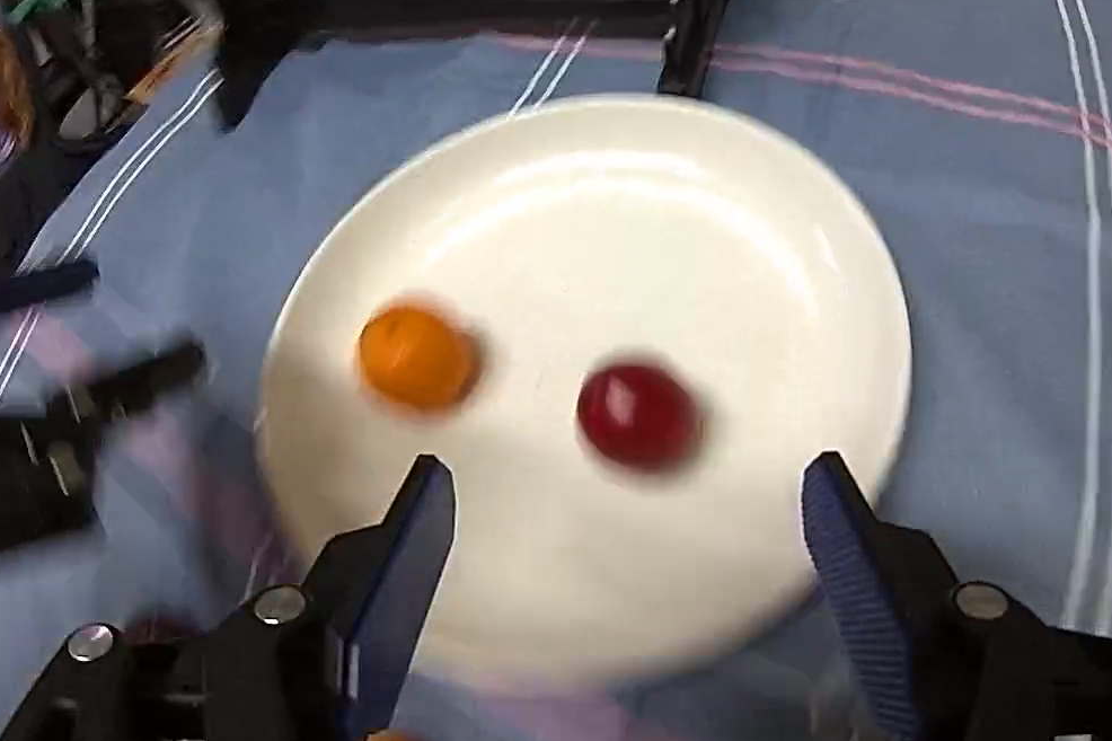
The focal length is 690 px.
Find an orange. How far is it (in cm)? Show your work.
Location: (418, 361)
Edges: (362, 331), (471, 385)
Size in pixels = √((471 − 362)² + (385 − 331)²) = 122 px
True size ≈ 4.8 cm
Distance = focal length × true size ÷ size in pixels = 690 × 4.8 ÷ 122 = 27.1 cm
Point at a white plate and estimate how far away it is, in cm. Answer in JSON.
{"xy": [582, 234], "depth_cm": 30.9}
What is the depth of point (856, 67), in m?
0.34
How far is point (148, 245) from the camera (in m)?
0.37
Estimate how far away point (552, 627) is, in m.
0.20
